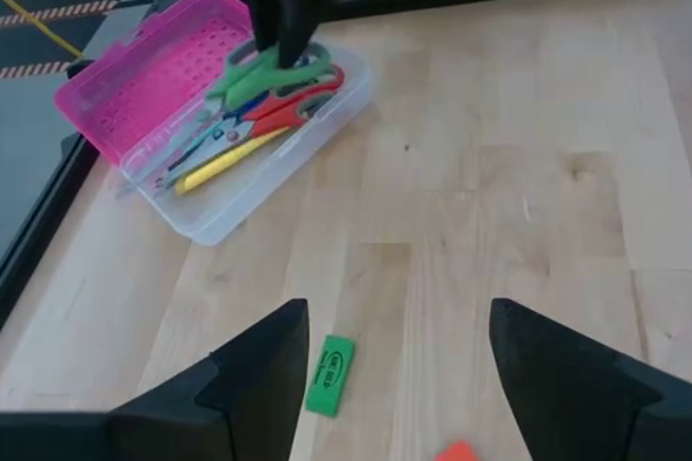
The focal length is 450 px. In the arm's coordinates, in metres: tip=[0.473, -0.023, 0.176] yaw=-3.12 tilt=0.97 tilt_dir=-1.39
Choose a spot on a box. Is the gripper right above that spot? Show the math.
Box: at (329, 115)
Where the gripper would land: (448, 447)
Error right in the image ≈ -0.070 m
Error up in the image ≈ 0.254 m
Image right, in the arm's axes = (cos(yaw), sin(yaw)) = (cos(-3.12), sin(-3.12)) = (-1.000, -0.022)
Image up, in the arm's axes = (-sin(yaw), cos(yaw)) = (0.022, -1.000)
Move = error right × image right + error up × image up = -0.070 × (-1.000, -0.022) + 0.254 × (0.022, -1.000) = (0.076, -0.252) m
New position = tip + move = (0.473, -0.023) + (0.076, -0.252) = (0.549, -0.275) m
Distance to move = √(0.076² + (-0.252)²) = 0.263 m
Lined up (within 0.02 m)? 0.263 ≥ 0.02, so no
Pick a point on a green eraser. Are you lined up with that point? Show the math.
Green eraser: at (329, 374)
Where the gripper would land: (448, 447)
Error right in the image ≈ -0.070 m
Error up in the image ≈ 0.046 m
Image right, in the arm's axes = (cos(yaw), sin(yaw)) = (cos(-3.12), sin(-3.12)) = (-1.000, -0.022)
Image up, in the arm's axes = (-sin(yaw), cos(yaw)) = (0.022, -1.000)
Move = error right × image right + error up × image up = -0.070 × (-1.000, -0.022) + 0.046 × (0.022, -1.000) = (0.071, -0.044) m
New position = tip + move = (0.473, -0.023) + (0.071, -0.044) = (0.544, -0.067) m
Distance to move = √(0.071² + (-0.044)²) = 0.084 m
Lined up (within 0.02 m)? 0.084 ≥ 0.02, so no
